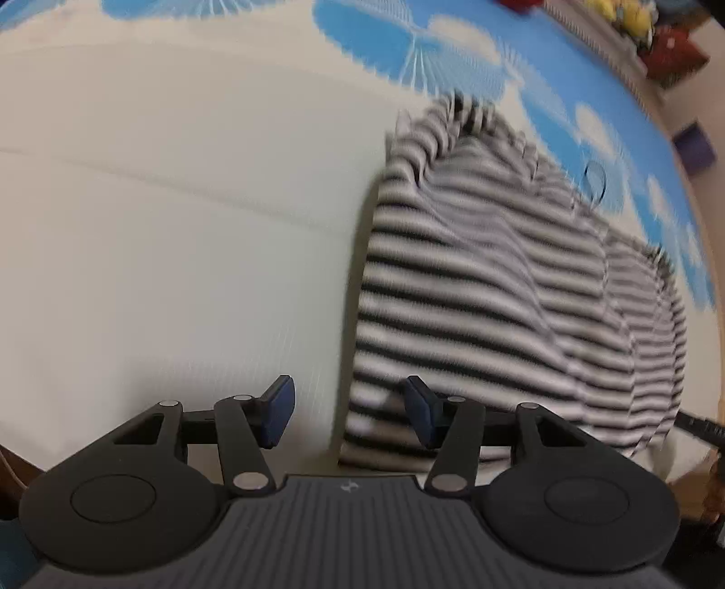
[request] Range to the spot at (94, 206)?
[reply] about 151 mm
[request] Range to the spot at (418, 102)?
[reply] about 260 mm
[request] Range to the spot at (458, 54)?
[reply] about 323 mm
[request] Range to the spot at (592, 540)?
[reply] about 35 mm
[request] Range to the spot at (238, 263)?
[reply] about 175 mm
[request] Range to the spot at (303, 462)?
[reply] about 163 mm
